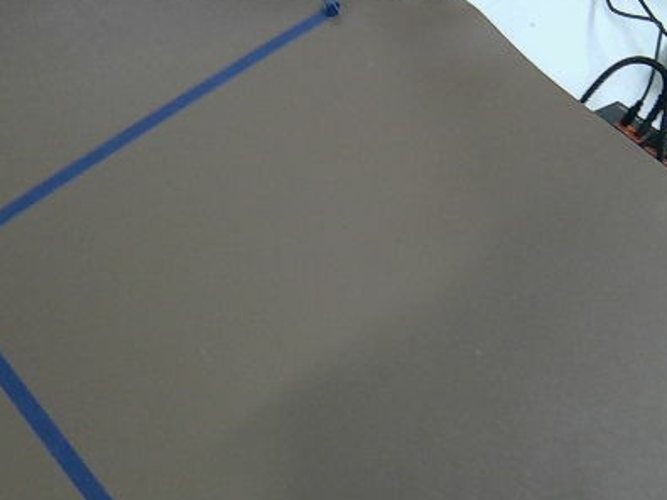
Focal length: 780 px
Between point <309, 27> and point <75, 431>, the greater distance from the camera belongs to point <309, 27>.
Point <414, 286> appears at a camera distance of 46.6 cm.
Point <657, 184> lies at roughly 51.3 cm from the camera.
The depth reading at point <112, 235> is 47.2 cm.
